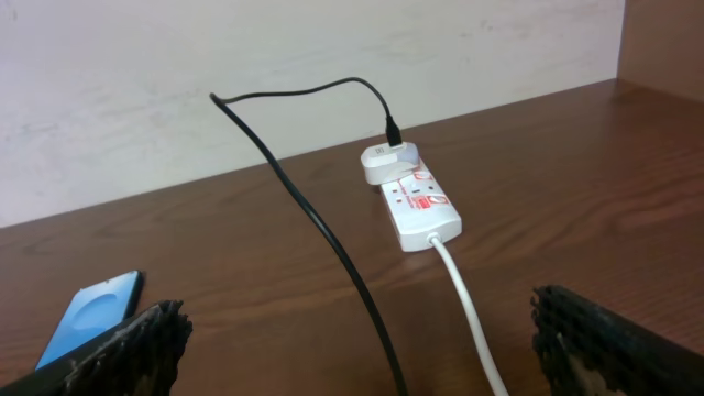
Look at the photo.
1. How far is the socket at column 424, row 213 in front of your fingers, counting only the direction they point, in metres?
Counting only the direction the gripper points, the socket at column 424, row 213 is ahead of the jaw tips by 0.252 m.
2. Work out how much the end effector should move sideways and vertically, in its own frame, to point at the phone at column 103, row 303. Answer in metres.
In gripper coordinates, pointing the fingers straight at the phone at column 103, row 303 calls for a shift of 0.259 m left and 0.186 m down.
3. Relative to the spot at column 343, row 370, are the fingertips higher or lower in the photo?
In the photo, the fingertips appear higher than the spot at column 343, row 370.
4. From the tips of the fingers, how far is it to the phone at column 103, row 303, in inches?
The distance from the fingertips to the phone at column 103, row 303 is 15.2 in.
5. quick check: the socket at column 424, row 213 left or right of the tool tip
Measured against the claw, the socket at column 424, row 213 lies right.
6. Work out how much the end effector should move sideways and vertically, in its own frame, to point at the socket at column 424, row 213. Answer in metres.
To center the socket at column 424, row 213 on the tool axis, the gripper moves 0.075 m right and 0.096 m down.
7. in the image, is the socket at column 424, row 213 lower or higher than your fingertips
The socket at column 424, row 213 is higher in the image.
